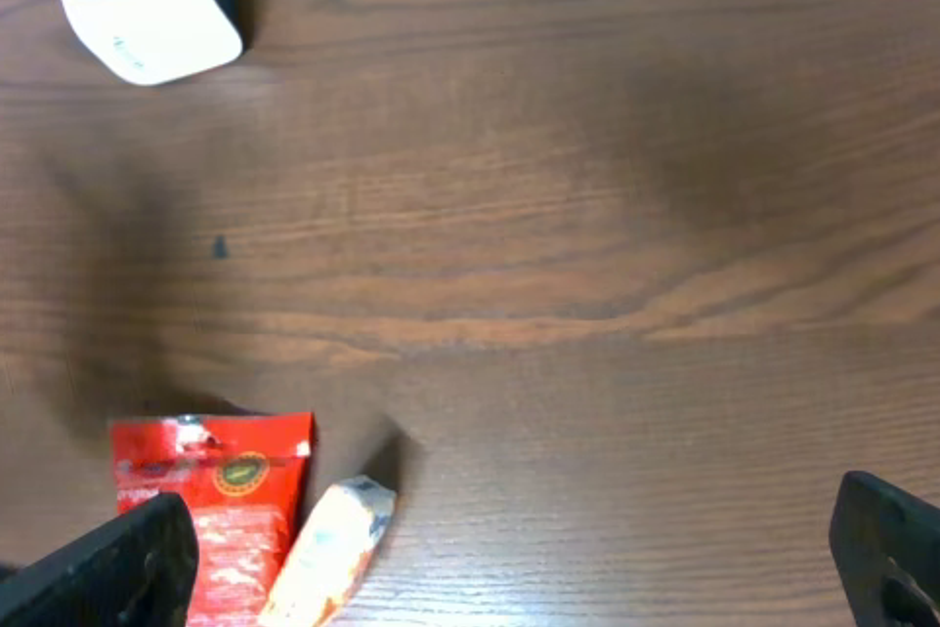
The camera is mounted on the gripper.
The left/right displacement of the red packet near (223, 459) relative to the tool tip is 15.3 cm to the left.
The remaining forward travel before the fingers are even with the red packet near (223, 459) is 21.0 cm.
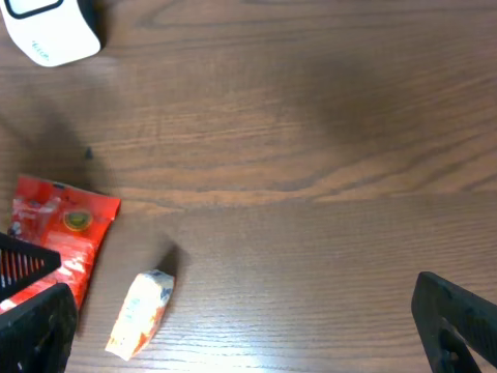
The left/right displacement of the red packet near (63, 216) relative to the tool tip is 18.8 cm to the left.
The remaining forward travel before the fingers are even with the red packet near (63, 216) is 24.2 cm.
